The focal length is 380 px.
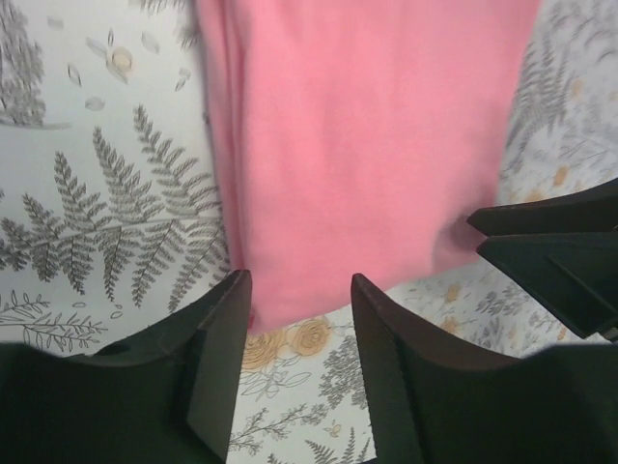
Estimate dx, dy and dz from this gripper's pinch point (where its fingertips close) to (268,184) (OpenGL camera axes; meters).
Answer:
(-0.014, 0.042, -0.031)

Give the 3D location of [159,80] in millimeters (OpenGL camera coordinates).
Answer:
(-62, 67, -164)

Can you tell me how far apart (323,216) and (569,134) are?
303 millimetres

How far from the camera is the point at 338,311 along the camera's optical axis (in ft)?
0.838

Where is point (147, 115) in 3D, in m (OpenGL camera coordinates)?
(-0.067, 0.052, -0.165)

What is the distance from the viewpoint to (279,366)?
0.787 ft

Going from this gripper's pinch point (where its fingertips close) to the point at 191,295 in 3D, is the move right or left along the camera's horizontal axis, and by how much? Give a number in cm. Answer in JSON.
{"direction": "left", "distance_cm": 5.6}

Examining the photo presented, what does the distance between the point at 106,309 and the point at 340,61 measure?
16.4 centimetres

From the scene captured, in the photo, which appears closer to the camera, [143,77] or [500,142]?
[143,77]

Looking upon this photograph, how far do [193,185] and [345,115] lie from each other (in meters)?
0.086

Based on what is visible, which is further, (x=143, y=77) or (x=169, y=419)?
(x=143, y=77)

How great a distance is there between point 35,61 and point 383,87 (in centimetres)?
15.9

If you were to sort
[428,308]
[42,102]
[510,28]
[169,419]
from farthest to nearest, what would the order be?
[428,308], [510,28], [42,102], [169,419]

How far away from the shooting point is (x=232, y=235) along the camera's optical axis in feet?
0.637

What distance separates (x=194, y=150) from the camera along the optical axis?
0.588 feet

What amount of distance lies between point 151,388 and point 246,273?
0.307ft

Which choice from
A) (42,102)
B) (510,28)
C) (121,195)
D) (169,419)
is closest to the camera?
(169,419)

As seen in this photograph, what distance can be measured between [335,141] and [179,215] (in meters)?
0.088

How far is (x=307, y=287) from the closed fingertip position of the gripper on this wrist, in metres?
0.053

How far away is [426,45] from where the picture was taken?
0.214 m

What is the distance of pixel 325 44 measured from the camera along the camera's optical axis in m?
0.181

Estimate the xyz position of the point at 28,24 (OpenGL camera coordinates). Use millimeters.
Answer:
(-100, 77, -137)

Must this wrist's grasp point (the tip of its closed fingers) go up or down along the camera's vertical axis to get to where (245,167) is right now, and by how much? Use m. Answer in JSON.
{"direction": "up", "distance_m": 0.049}

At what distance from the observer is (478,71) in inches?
9.42

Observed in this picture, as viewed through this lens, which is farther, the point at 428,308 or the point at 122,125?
the point at 428,308

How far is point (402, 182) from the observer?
22.5 cm

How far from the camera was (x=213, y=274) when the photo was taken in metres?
0.200
